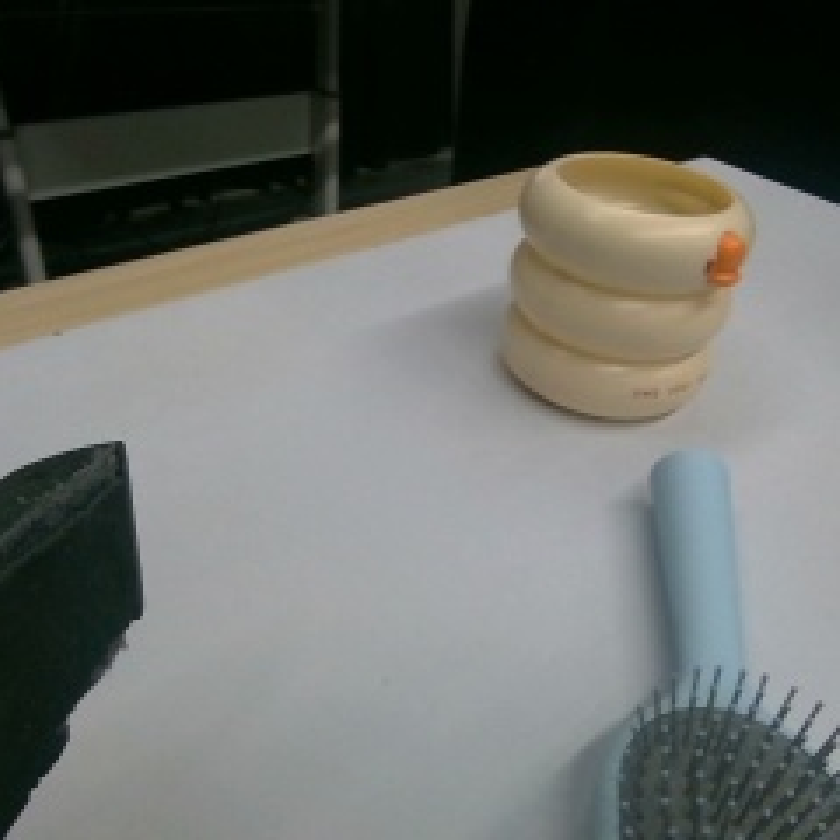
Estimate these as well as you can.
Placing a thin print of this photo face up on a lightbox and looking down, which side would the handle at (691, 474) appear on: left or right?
right
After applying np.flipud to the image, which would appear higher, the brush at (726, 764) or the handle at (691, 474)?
the brush
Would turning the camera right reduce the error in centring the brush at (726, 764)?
yes
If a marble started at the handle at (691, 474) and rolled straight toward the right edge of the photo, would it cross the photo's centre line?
no
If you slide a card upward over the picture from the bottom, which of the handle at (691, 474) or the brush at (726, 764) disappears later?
the handle
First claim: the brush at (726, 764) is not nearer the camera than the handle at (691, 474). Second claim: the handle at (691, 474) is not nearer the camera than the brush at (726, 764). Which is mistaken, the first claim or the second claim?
the first claim
